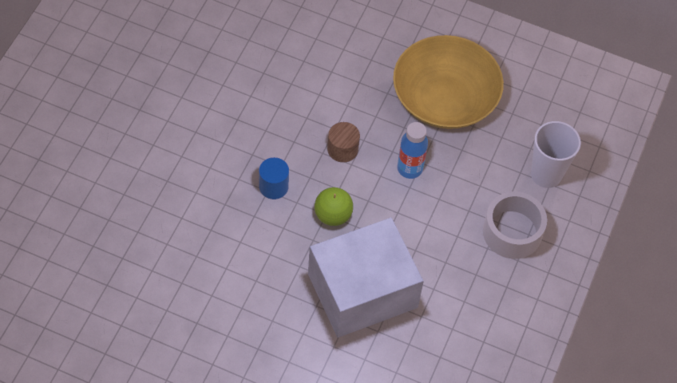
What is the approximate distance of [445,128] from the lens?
2.339m

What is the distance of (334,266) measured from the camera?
2.148 metres

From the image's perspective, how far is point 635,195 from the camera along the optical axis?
11.206ft

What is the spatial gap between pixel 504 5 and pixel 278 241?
1.591 meters

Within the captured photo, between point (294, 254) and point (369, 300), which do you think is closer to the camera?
point (369, 300)

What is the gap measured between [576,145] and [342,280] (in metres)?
0.439

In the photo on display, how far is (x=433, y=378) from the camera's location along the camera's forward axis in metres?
2.167

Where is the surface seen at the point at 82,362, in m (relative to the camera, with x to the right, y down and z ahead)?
(-0.377, 0.252, 2.154)

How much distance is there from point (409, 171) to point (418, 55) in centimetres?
21.9

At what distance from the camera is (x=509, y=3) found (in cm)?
367.9

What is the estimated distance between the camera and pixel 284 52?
96.44 inches

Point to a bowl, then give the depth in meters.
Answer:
[448, 81], 2.430 meters

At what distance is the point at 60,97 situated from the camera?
7.821 ft

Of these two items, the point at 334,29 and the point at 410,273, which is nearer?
the point at 410,273

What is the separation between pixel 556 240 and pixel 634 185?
3.910ft

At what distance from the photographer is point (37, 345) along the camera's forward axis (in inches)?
85.22

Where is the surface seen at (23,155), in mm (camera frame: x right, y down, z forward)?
(-501, -56, 2326)

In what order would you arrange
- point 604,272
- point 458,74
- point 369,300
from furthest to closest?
point 604,272 → point 458,74 → point 369,300
